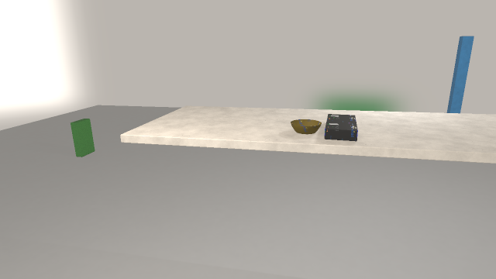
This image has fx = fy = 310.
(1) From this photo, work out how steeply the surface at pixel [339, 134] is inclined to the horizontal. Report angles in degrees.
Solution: 90 deg
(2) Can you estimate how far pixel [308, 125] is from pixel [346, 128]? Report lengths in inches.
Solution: 6.4 in
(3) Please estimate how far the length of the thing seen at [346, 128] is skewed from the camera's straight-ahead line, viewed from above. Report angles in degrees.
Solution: 16 deg
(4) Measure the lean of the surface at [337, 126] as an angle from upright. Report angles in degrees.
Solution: 88 deg
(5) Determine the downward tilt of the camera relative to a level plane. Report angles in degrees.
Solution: 16 deg
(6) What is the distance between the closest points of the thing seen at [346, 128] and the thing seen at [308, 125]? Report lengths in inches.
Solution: 0.6 in
